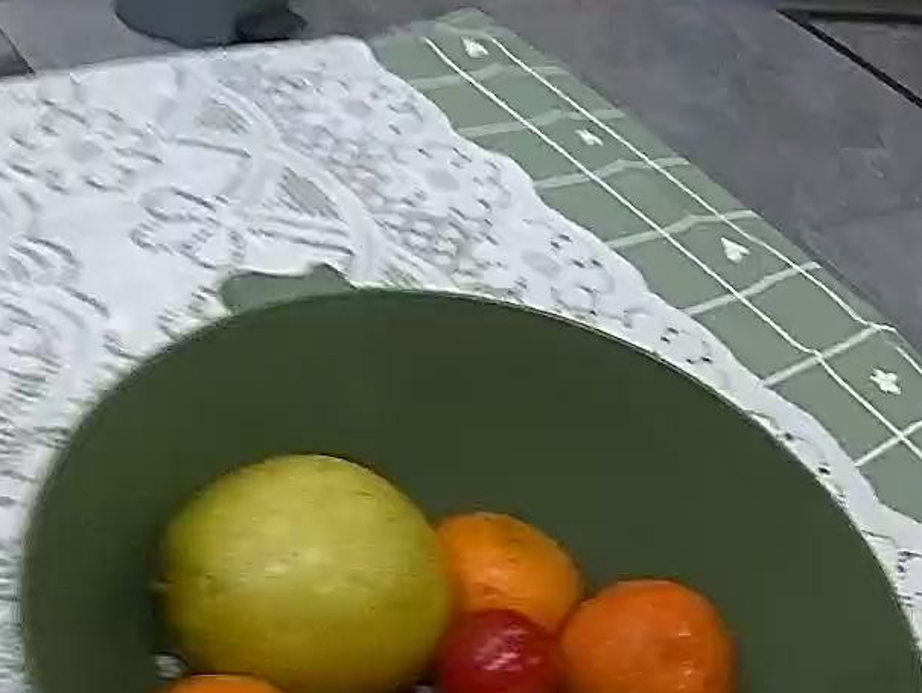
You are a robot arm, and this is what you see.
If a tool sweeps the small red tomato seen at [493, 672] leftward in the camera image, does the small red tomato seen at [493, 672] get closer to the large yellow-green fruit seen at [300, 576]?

yes

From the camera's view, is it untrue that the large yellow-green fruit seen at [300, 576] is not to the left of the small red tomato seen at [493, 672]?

yes

